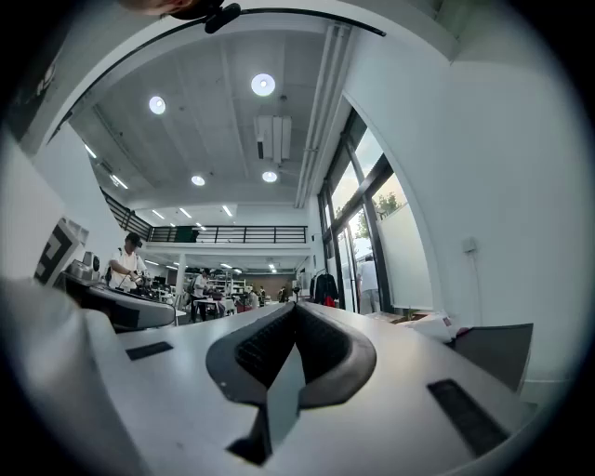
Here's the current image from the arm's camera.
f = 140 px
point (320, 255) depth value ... 438 centimetres
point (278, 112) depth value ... 334 centimetres
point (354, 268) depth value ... 258 centimetres
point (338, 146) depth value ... 333 centimetres
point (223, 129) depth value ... 372 centimetres
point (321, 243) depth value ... 453 centimetres
